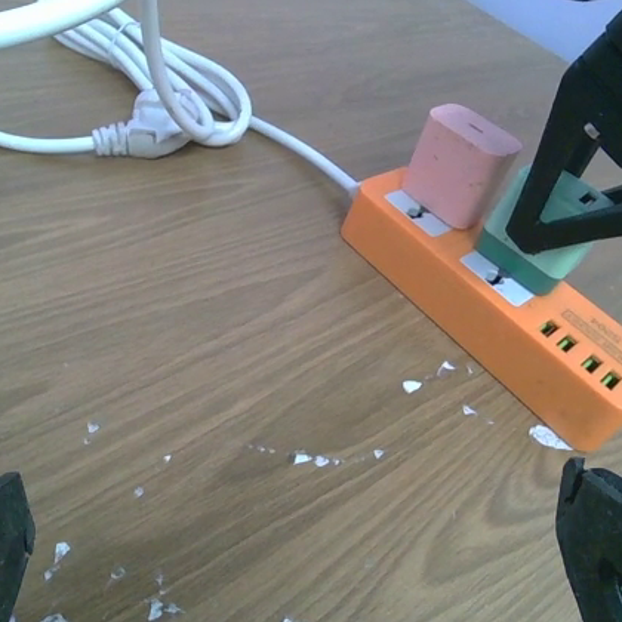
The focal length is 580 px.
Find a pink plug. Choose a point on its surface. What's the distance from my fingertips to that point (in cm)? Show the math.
Where the fingertips would meet: at (295, 510), depth ≈ 9.5 cm
Pink plug: at (459, 163), depth ≈ 25.6 cm
Forward = object depth − fingertip depth = 25.6 − 9.5 = 16.1 cm
Right of the fingertips ≈ 7.4 cm
Down from the fingertips ≈ -9.5 cm
Total distance = √(forward² + right² + down²) = √(16.1² + 7.4² + (-9.5)²) = 20.1 cm
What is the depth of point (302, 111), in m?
0.387
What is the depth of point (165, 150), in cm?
31.1
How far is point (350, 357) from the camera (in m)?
0.250
